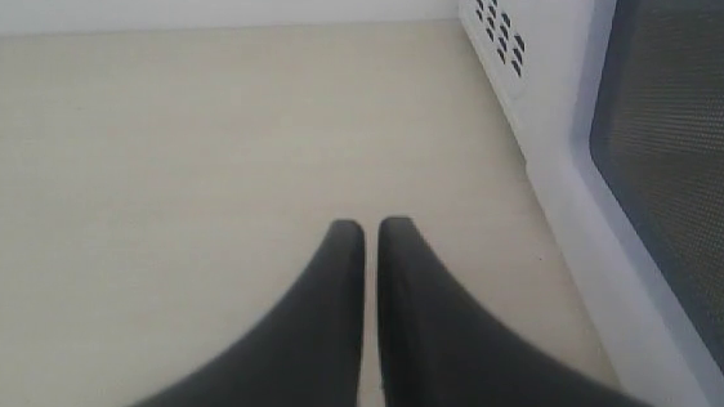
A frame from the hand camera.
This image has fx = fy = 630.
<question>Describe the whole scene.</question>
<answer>Two dark, blurry gripper fingers reach in from the bottom over a plain, pale beige surface. On the right stands part of a white casing with a grey mesh-like panel and a group of small dark holes. A pale strip runs along the top behind the surface.</answer>
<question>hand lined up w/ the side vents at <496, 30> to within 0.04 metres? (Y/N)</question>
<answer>N.</answer>
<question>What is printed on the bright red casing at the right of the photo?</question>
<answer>The casing is white, not red, and no print is visible on it.</answer>
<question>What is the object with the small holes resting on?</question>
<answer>It is resting on a plain beige surface.</answer>
